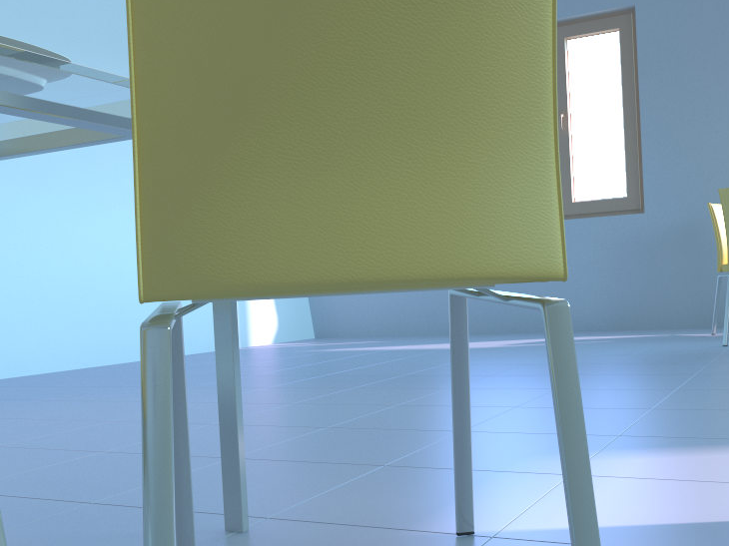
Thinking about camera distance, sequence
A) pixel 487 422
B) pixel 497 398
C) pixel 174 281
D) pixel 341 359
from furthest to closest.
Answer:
pixel 341 359 → pixel 497 398 → pixel 487 422 → pixel 174 281

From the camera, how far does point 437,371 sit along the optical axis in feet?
11.3

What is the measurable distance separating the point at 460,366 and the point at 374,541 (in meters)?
0.26

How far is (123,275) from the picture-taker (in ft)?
16.1

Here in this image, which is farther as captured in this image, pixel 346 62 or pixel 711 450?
pixel 711 450

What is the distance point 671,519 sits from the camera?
118 cm

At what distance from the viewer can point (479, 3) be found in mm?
724

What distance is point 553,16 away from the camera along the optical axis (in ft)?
2.47

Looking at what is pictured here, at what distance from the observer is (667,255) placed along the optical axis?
5306 millimetres

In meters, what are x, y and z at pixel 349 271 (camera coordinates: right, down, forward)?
(-0.01, 0.00, 0.71)

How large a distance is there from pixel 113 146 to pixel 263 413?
297 cm

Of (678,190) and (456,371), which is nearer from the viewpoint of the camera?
(456,371)

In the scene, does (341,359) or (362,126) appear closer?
(362,126)

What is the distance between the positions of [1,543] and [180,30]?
398mm

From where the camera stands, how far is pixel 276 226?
71 cm

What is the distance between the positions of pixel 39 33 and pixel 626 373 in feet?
11.4

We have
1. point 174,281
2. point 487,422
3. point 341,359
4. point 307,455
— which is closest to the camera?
point 174,281

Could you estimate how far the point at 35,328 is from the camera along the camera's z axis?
440 cm

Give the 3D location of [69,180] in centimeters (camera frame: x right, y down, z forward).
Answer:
(-153, -48, 466)

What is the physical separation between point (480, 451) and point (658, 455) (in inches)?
13.3

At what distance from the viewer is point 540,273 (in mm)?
751

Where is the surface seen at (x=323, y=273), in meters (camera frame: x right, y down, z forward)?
(-0.03, 0.00, 0.71)

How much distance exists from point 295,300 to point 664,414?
443 cm
